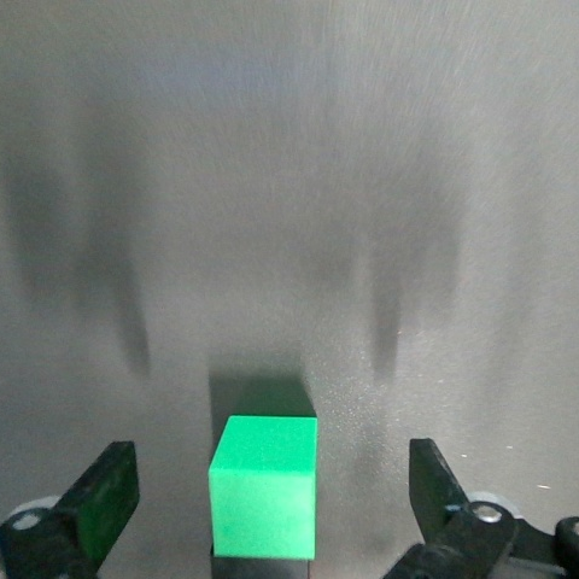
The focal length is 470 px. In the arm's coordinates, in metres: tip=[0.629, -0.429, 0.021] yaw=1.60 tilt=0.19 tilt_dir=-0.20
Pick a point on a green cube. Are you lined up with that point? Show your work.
Green cube: at (264, 485)
Going straight down, the gripper lands at: (274, 471)
Offset right in the image ≈ -0.001 m
Offset up in the image ≈ 0.005 m (as if seen from straight overhead; perspective puts the point's pixel below the landing spot)
Image right, in the arm's axes = (cos(yaw), sin(yaw)) = (cos(1.60), sin(1.60)) = (-0.029, 1.000)
Image up, in the arm's axes = (-sin(yaw), cos(yaw)) = (-1.000, -0.029)
Move = offset right × image right + offset up × image up = -0.001 × (-0.029, 1.000) + 0.005 × (-1.000, -0.029) = (-0.005, -0.001) m
Target = tip + move = (0.629, -0.429) + (-0.005, -0.001) = (0.624, -0.430) m
Length of the move = √((-0.005)² + (-0.001)²) = 0.005 m
Lined up (within 0.02 m)? 0.005 < 0.02, so yes
